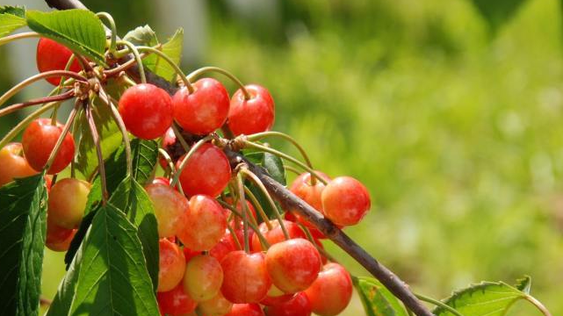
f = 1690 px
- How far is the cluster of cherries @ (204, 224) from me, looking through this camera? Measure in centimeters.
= 49.3
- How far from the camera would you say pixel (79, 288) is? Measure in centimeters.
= 46.5
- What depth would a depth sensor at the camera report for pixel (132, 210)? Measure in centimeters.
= 47.8
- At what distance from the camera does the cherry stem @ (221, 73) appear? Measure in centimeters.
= 53.4
